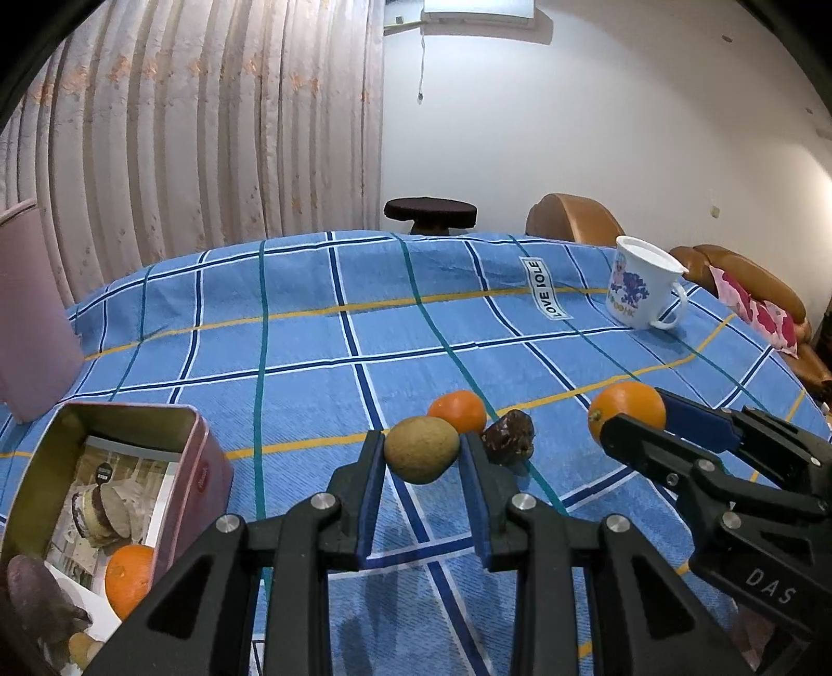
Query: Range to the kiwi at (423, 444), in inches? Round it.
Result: 4
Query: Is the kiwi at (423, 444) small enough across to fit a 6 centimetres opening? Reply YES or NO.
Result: YES
